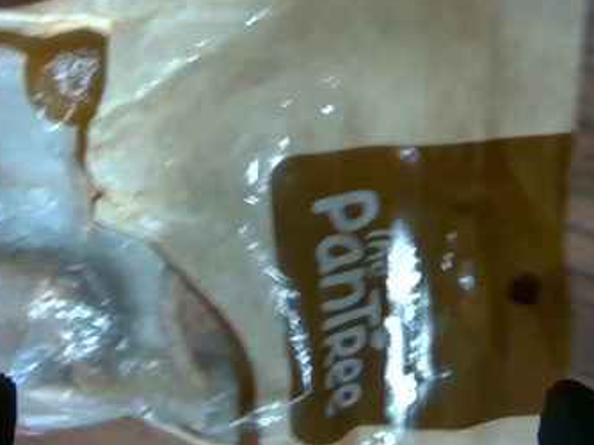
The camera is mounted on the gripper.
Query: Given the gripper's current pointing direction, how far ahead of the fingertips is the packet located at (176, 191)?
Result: About 5.7 cm.
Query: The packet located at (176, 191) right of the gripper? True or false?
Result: false
